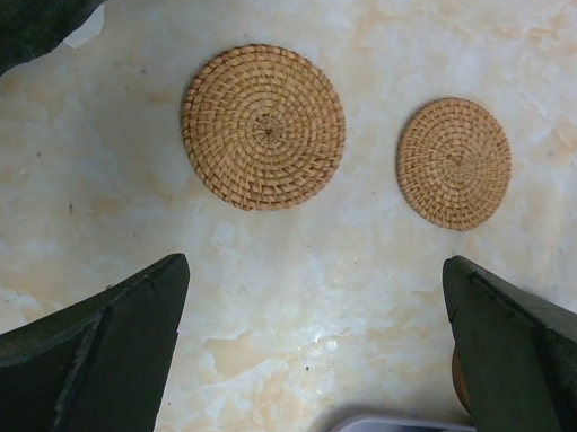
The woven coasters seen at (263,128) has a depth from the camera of 28.3 cm.
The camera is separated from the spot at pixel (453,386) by 33.3 cm.
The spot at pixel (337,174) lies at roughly 30.3 cm from the camera.
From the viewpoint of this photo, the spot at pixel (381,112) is 30.9 cm away.
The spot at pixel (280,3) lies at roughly 28.8 cm from the camera.
